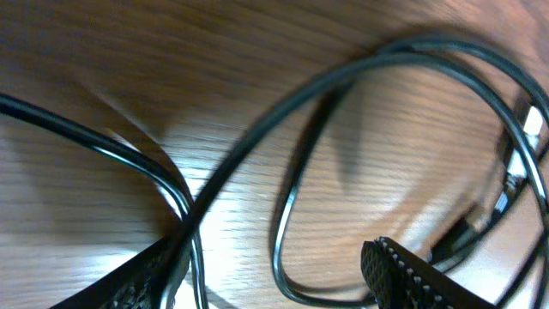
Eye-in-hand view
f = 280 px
Prompt: Given 270 mm, is point (322, 233) nearer the camera than that?
(A) Yes
(B) No
Response: (A)

Prompt: Looking at this photo, what's the depth of point (214, 17)?
(A) 32 mm
(B) 68 mm
Response: (B)

Prompt: What's the distance from my viewpoint to point (188, 273)?
(A) 437 mm
(B) 105 mm
(C) 215 mm
Response: (B)

